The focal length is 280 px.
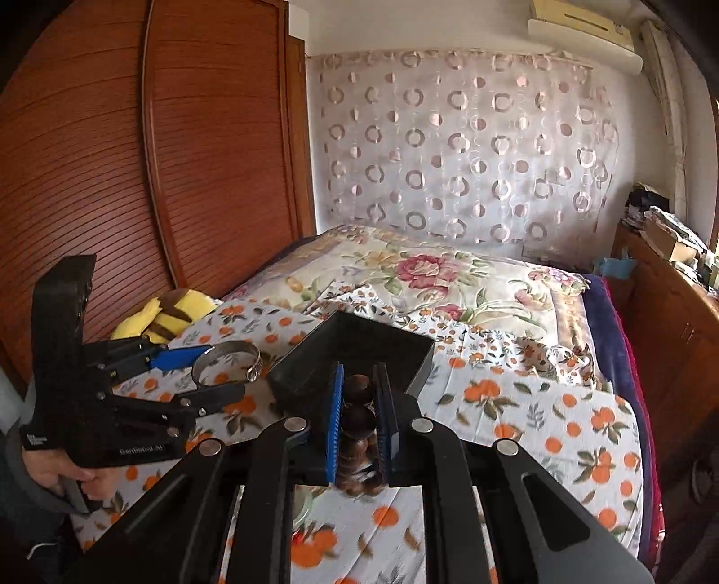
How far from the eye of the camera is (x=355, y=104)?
1.736 m

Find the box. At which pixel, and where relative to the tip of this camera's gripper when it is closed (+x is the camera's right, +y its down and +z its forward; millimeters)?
(355,355), offset (-4, 29, 214)

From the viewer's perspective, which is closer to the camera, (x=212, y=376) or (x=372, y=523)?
(x=372, y=523)

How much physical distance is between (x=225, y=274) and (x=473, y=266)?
3.460 feet

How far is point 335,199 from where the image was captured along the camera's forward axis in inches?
88.22

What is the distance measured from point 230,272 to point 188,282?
0.713 ft

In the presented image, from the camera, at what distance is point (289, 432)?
74 mm

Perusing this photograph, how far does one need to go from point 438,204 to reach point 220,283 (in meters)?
1.594

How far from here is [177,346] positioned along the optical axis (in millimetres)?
375

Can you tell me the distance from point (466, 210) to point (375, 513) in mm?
2015

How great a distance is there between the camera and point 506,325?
0.795 meters

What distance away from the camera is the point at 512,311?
0.855 m

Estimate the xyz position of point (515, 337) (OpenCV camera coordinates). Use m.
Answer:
(0.480, 0.103, 0.741)

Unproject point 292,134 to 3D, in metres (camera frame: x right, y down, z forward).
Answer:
(-0.321, -0.825, 1.152)

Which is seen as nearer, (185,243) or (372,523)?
(372,523)

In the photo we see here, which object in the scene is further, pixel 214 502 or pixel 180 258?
pixel 180 258

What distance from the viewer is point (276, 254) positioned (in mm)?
1303

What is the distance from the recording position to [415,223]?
2.062 meters

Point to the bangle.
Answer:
(227, 362)
